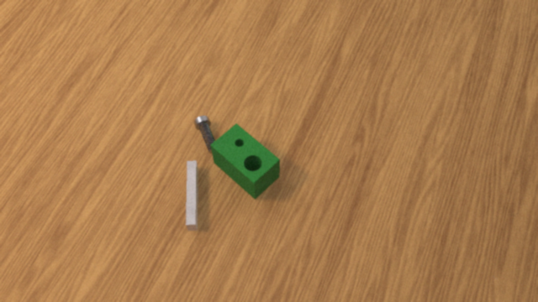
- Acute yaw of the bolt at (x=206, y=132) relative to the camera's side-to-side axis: 67 deg
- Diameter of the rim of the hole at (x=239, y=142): 10 mm
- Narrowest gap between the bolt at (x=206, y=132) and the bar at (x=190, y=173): 19 mm
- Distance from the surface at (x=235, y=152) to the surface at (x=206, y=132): 60 mm
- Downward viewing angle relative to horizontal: 60 deg
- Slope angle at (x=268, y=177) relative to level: 90 deg
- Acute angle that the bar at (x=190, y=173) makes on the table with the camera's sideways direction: 87 deg
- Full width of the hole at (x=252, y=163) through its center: 19 mm
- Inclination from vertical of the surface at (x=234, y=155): 90 deg
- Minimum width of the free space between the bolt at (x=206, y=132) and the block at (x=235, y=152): 5 mm
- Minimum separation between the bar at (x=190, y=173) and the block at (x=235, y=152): 18 mm
